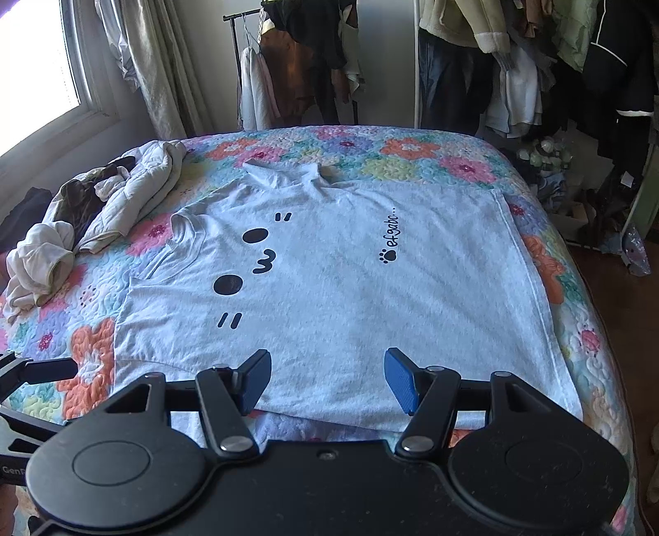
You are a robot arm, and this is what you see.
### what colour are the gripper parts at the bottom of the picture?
they're mostly black.

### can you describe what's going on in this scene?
a pale shirt with a simple cartoon face printed on it is spread out in a bedroom, with a crumpled pile of clothes off to the left. more clothes hang on racks in the background, and daylight comes in from the left. black gripper parts are visible along the bottom of the view.

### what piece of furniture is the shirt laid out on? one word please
bed

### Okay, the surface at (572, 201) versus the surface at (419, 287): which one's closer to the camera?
the surface at (419, 287)

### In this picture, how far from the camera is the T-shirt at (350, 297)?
43.6 centimeters

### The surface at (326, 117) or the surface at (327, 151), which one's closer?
the surface at (327, 151)

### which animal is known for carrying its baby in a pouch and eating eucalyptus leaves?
the koala

